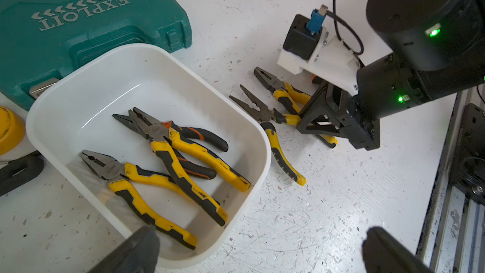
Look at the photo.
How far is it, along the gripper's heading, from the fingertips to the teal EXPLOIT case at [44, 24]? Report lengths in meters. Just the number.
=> 0.245
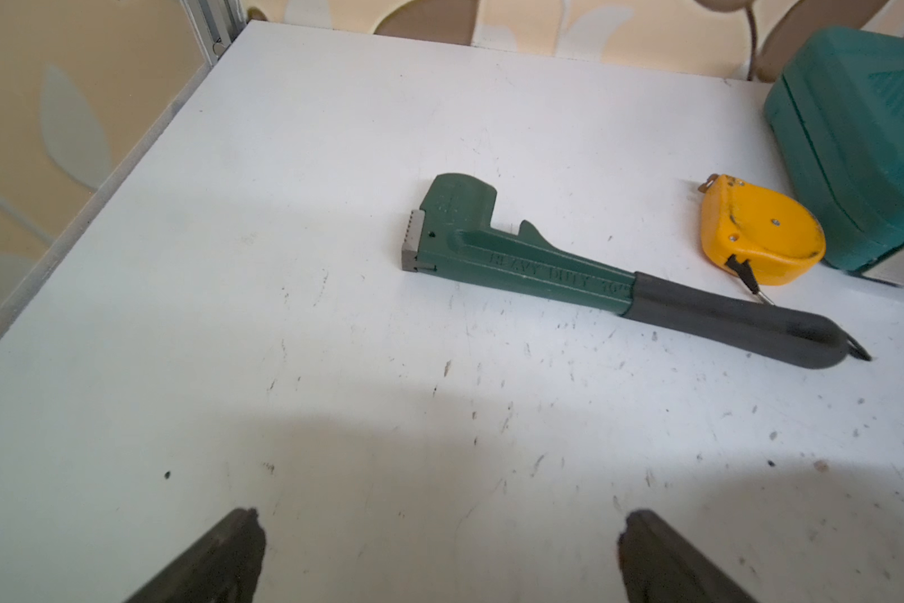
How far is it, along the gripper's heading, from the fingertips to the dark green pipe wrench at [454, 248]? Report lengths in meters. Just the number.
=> 0.122
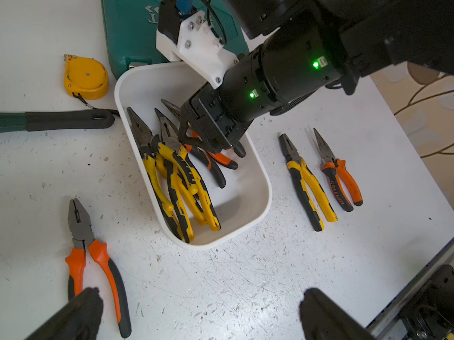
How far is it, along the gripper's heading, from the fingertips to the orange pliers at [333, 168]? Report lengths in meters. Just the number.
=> 0.305
